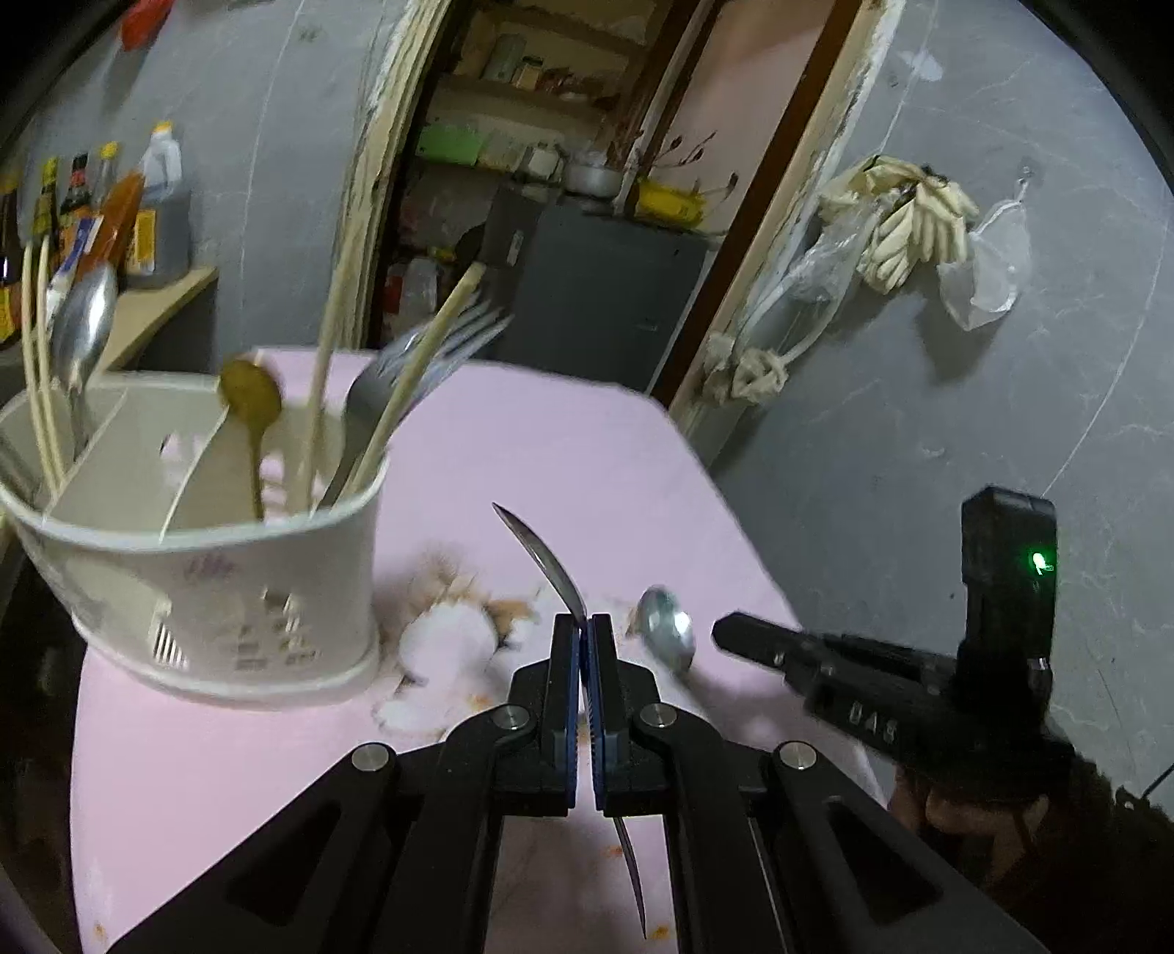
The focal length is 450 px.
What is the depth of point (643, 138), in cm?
136.2
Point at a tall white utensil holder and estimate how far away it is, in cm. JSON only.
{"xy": [213, 604], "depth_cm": 10.3}
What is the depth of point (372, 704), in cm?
18.7
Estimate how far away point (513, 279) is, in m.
1.020
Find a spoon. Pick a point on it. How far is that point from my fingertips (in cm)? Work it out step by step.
Where the fingertips would meet: at (579, 630), depth ≈ 13.1 cm
Spoon: at (662, 624), depth ≈ 27.0 cm
Forward = object depth - fingertip depth = 27.0 - 13.1 = 13.9 cm
Right of the fingertips ≈ 5.1 cm
Down from the fingertips ≈ 3.4 cm
Straight-line distance = √(forward² + right² + down²) = √(13.9² + 5.1² + 3.4²) = 15.2 cm
